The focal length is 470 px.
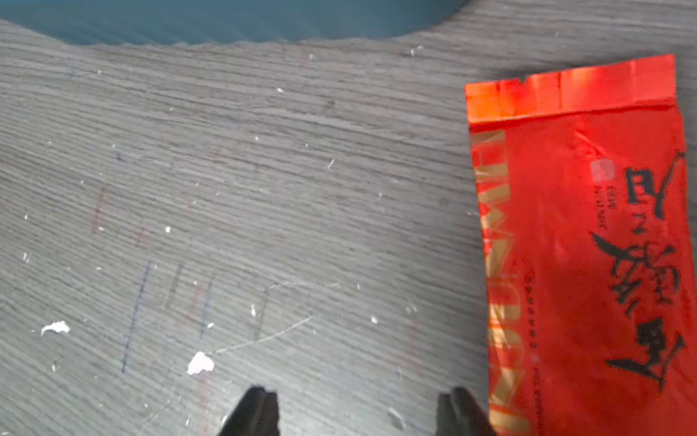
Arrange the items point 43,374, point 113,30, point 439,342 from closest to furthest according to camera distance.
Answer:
point 439,342 < point 113,30 < point 43,374

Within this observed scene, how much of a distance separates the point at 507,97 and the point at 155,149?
5.69 inches

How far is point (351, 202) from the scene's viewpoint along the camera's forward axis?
0.526ft

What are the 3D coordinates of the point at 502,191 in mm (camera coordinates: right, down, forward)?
(43, -8, 129)

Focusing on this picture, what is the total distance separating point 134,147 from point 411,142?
0.123 metres

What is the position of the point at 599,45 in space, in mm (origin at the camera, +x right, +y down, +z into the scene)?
(76, -49, 133)

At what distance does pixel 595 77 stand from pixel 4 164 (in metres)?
0.262

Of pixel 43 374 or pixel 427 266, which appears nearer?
pixel 427 266

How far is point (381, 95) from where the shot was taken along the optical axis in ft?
0.524

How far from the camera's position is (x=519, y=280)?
126 millimetres

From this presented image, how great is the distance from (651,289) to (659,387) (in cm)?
2.1

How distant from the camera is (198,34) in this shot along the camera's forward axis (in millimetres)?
167

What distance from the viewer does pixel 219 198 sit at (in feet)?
0.597

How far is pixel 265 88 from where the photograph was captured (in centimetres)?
17.9

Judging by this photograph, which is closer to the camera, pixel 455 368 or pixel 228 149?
pixel 455 368

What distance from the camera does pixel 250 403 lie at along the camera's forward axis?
8.9cm

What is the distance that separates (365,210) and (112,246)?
0.369ft

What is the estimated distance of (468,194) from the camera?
0.477 feet

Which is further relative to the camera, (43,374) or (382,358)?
(43,374)

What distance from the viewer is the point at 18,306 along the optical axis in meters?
0.218

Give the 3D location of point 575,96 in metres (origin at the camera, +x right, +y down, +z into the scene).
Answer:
(0.062, -0.031, 0.122)

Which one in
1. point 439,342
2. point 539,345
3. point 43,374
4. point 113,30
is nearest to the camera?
point 539,345

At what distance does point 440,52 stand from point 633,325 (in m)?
0.093
